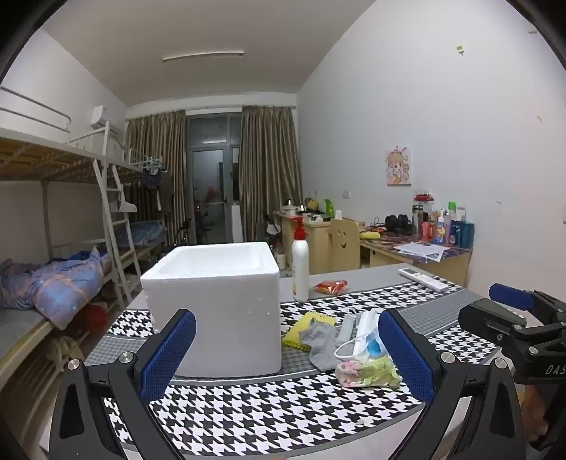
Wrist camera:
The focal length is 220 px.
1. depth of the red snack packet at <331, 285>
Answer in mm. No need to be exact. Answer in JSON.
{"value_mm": 541}
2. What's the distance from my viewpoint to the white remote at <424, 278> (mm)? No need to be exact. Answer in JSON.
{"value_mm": 538}
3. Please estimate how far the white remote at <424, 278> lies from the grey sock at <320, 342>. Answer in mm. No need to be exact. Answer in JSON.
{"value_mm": 417}
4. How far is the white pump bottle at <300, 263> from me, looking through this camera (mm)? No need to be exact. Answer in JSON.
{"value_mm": 488}
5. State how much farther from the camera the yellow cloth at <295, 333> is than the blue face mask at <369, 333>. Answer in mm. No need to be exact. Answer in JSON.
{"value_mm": 65}
